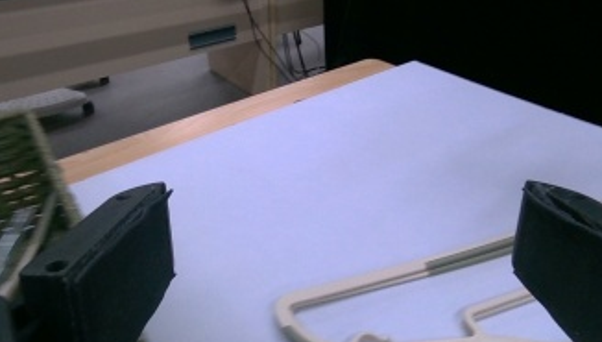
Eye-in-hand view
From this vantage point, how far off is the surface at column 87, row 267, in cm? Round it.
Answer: The surface at column 87, row 267 appears at a camera distance of 6 centimeters.
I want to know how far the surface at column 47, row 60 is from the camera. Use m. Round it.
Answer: In this image, the depth of the surface at column 47, row 60 is roughly 1.29 meters.
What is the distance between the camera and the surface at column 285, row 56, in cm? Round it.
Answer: The surface at column 285, row 56 lies at roughly 197 centimeters from the camera.
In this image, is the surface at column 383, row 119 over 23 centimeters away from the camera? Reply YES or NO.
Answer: YES
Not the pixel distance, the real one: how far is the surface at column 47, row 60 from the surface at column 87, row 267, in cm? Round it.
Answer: The distance of the surface at column 47, row 60 from the surface at column 87, row 267 is about 150 centimeters.
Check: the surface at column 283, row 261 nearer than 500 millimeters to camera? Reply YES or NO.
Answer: YES
